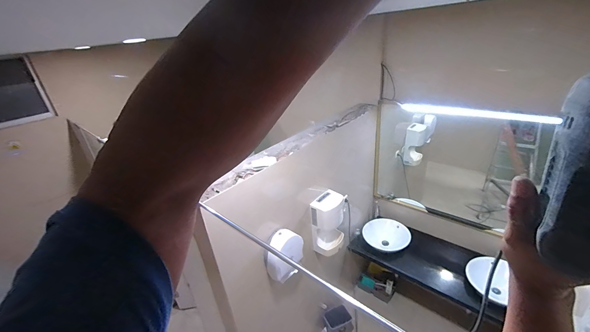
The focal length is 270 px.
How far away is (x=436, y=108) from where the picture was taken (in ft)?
6.823

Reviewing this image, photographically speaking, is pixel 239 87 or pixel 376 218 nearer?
pixel 239 87

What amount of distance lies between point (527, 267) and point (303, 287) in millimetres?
2271

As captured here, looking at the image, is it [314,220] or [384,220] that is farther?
[384,220]

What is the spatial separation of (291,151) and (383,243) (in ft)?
4.776

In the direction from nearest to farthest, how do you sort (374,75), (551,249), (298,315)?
(551,249) < (298,315) < (374,75)

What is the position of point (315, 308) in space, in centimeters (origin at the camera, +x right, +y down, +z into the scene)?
(18.1, 125.0, 234.5)

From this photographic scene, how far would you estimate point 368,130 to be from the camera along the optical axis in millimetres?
2278

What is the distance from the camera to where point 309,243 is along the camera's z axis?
1.950 meters

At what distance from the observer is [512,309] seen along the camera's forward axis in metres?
0.287

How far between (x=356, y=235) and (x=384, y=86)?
1.342 meters

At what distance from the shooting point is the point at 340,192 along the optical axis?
219.9 cm

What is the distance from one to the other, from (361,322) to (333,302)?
315 millimetres

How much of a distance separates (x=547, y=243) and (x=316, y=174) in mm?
1766

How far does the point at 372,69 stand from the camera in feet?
8.520

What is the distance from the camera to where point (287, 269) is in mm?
1651

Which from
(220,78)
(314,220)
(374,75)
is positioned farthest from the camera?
(374,75)

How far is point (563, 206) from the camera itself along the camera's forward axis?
204mm

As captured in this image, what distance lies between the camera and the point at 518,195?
9.63 inches

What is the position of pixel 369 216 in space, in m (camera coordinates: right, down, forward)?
(0.749, 0.513, 2.692)

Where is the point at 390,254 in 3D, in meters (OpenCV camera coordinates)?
(0.860, 0.795, 2.406)

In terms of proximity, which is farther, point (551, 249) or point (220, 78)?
point (551, 249)
